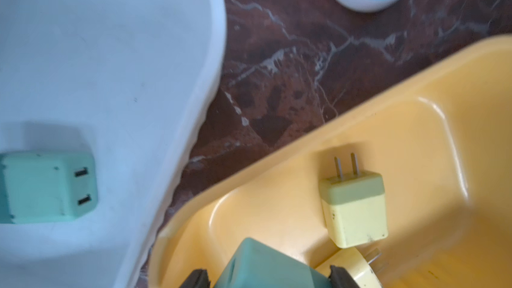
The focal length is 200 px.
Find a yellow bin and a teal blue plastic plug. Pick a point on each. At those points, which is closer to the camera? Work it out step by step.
Yellow bin: at (456, 135), depth ≈ 16.4 cm
Teal blue plastic plug: at (40, 186), depth ≈ 12.2 cm
Compare the depths: 12.2 < 16.4
Closer to the camera: teal blue plastic plug
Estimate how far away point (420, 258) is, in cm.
18.0
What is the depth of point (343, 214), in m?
0.141
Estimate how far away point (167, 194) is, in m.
0.096
